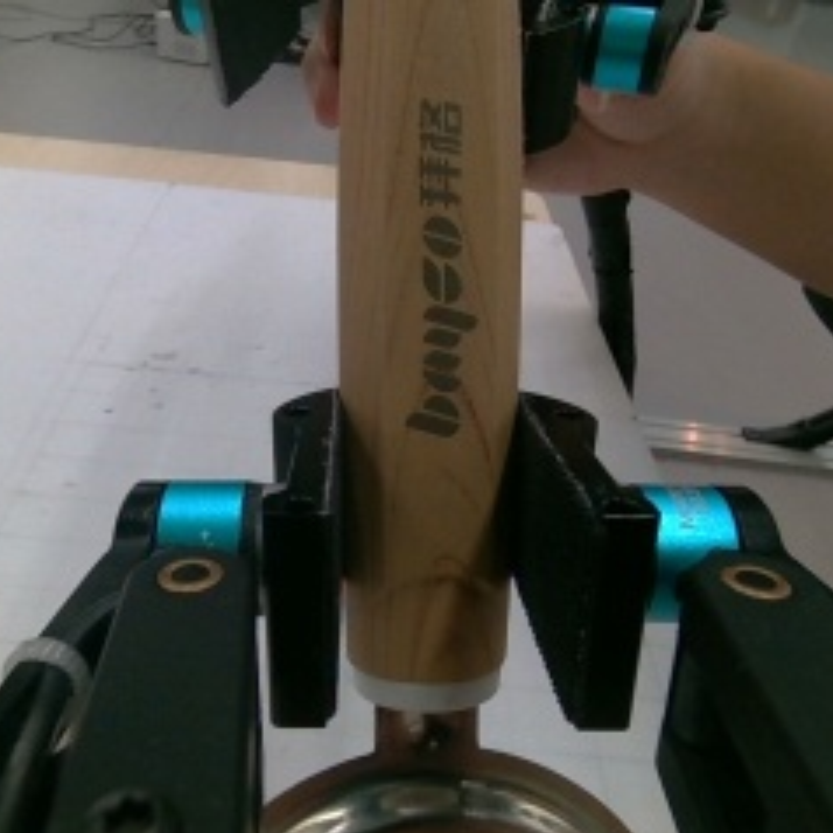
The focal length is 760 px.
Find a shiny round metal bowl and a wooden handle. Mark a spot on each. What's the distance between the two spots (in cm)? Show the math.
Shiny round metal bowl: at (432, 789), depth ≈ 8.1 cm
Wooden handle: at (428, 96), depth ≈ 8.1 cm
Difference in the image plane ≈ 7.4 cm
Depth difference = 8.1 − 8.1 = 0.0 cm
Straight-line distance = √(difference in the image plane² + depth difference²) = √(7.4² + 0.0²) = 7.4 cm
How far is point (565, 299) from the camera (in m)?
0.416
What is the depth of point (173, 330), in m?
0.354
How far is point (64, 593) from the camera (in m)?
0.237
